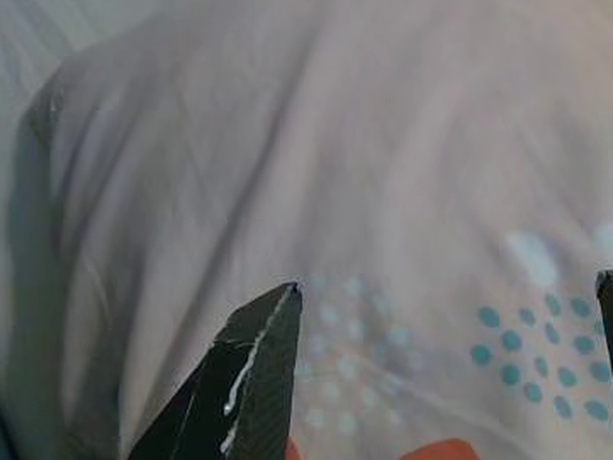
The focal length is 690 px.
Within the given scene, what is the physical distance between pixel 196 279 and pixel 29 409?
0.452 ft

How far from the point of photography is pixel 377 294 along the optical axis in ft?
0.817

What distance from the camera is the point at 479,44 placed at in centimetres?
31.4

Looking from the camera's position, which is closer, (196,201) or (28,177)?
(196,201)

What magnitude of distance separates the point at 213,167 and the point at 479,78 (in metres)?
0.123

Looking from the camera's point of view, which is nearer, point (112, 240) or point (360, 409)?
point (360, 409)

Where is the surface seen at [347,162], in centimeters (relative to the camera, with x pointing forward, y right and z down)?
(27.7, 1.6, -2.7)

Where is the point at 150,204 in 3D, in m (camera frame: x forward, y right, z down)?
(0.315, -0.068, -0.012)

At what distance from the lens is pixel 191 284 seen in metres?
0.281

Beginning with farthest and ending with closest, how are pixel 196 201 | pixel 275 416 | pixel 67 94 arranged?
pixel 67 94 > pixel 196 201 > pixel 275 416

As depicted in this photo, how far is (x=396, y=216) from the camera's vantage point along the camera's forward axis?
0.263 meters

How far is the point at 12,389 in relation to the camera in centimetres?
36.1

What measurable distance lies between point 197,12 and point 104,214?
11.1cm

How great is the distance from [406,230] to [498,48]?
11.3 centimetres

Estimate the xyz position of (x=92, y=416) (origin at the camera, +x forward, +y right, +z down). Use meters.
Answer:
(0.344, -0.099, 0.087)

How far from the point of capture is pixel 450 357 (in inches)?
9.24

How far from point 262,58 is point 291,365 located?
22.8cm

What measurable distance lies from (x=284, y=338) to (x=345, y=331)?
13.9cm

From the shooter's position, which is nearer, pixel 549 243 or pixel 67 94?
pixel 549 243

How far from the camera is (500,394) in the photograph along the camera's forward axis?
0.226 m

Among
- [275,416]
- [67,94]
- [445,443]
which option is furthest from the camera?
[67,94]

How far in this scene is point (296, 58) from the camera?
1.017ft

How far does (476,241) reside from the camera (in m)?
0.257
